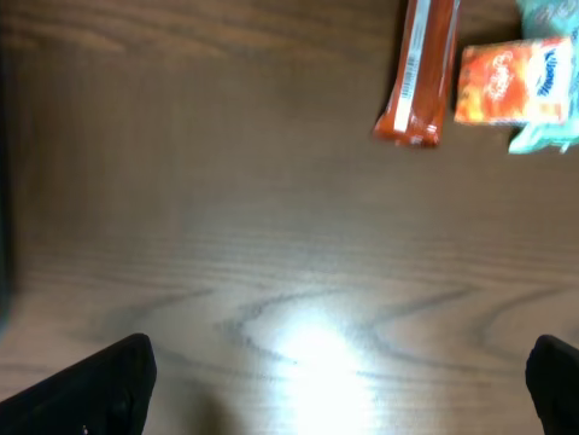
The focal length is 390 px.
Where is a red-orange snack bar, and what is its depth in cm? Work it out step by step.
Position in the image: (410, 122)
Opposite edges: (398, 66), (450, 77)
Apparent size = √((450 − 398)² + (77 − 66)²) = 53 px
True size ≈ 3.9 cm
Distance from the camera = focal length × true size ÷ apparent size = 390 × 3.9 ÷ 53 = 28.7 cm
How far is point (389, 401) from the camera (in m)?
0.344
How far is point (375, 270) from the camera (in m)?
0.327
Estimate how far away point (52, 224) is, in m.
0.300
